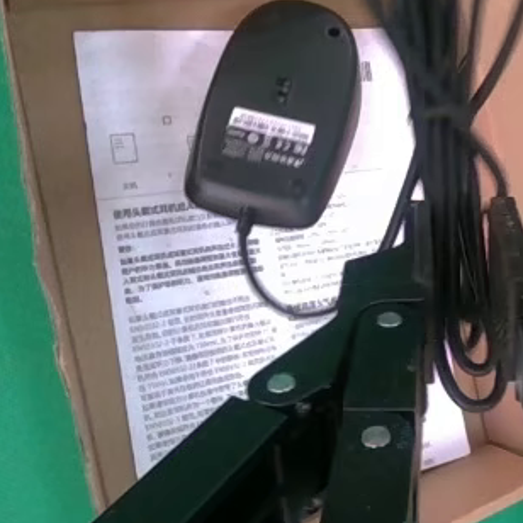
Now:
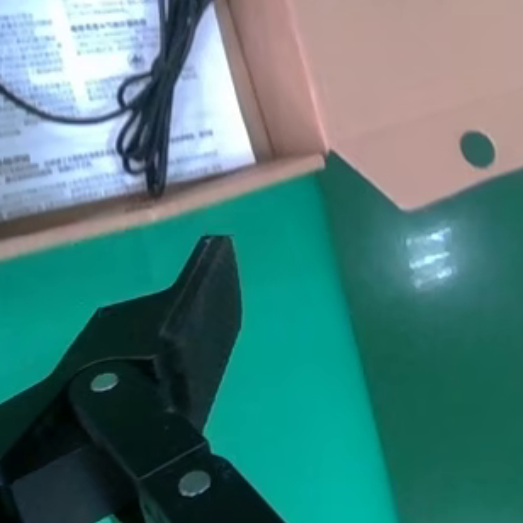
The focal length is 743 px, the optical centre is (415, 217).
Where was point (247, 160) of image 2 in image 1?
[461, 451]
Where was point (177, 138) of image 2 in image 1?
hidden
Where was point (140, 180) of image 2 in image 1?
hidden
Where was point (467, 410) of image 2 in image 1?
out of view
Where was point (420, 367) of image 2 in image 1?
out of view
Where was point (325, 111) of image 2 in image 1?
out of view
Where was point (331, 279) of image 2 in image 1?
out of view
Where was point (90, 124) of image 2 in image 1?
hidden
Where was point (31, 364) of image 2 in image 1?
out of view
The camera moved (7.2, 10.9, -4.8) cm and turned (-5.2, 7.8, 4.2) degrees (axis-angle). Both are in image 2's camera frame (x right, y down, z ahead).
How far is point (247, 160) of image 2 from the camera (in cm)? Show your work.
In image 1: (461, 451)
Lens distortion: small
Without the rotation = (461, 451) rotated by (5.2, -7.8, -4.2) degrees = (374, 378)
Shift in y = 378 - 160 = 218 px
Pixels from centre = 378 - 217 = 161 px
Depth = (focal length * move down - pixels from centre * move ahead) / shift = (743 * 10.9 - 161 * (-4.8)) / 218 = (8098.7 - (-772.8)) / 218 = 8871.5 / 218 = 40.7 cm
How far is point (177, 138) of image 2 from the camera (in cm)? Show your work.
In image 1: hidden, so can't triangulate
Depth by eye ~ 39.0 cm
